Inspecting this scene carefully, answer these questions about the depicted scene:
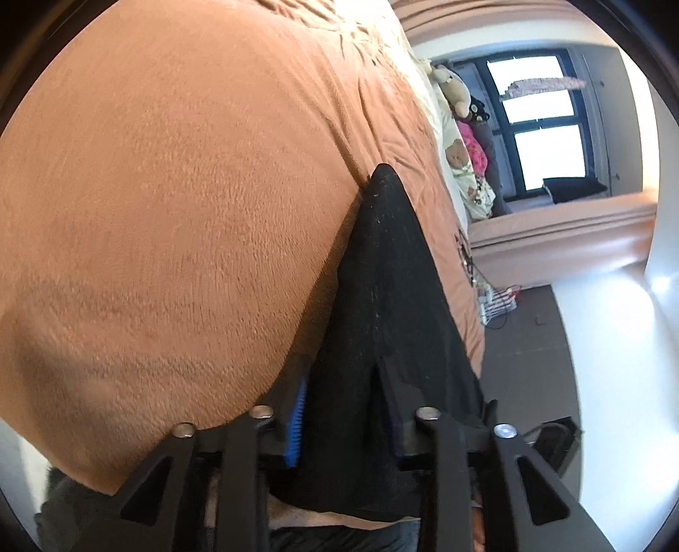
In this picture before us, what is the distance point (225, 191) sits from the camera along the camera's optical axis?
103mm

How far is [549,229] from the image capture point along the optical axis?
133.7cm

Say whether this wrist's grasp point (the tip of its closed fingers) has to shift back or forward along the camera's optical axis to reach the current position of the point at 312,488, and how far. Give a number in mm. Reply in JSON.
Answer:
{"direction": "back", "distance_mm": 56}

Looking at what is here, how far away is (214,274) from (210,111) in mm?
87

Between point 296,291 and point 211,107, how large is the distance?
0.110 meters

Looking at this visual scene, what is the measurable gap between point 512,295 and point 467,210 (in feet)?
2.515

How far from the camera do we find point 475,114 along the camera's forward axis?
155.8 cm

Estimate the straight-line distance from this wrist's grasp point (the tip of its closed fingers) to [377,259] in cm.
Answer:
6.8

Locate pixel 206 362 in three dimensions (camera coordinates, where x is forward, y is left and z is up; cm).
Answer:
(8.2, 4.8, -2.5)

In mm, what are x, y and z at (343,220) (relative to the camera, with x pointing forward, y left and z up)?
(193, -2, 54)

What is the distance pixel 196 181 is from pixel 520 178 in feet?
9.355

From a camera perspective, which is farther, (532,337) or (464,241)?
(532,337)

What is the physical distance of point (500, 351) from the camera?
66.96 inches

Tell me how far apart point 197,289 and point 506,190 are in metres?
2.879

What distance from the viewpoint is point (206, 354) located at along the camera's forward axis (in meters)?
0.083

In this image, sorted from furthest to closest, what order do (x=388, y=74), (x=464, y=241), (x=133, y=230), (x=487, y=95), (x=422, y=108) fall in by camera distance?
(x=487, y=95), (x=464, y=241), (x=422, y=108), (x=388, y=74), (x=133, y=230)

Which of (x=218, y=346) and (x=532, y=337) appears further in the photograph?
(x=532, y=337)

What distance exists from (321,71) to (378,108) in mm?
187

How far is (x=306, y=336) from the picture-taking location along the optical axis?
132 millimetres

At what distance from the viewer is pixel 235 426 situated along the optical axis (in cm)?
6.5

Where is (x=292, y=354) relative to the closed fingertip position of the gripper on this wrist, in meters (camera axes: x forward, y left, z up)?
(-0.014, 0.022, 0.006)

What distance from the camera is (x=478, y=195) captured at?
1.552m

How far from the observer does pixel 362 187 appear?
0.234m

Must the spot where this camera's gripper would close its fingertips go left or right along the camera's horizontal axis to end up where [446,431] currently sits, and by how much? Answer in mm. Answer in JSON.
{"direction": "right", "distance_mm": 29}

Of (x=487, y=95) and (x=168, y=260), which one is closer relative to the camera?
(x=168, y=260)

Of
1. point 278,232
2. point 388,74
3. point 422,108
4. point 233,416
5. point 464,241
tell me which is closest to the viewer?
point 233,416

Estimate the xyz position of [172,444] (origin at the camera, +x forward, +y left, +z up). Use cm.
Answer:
(5.3, 4.7, -4.2)
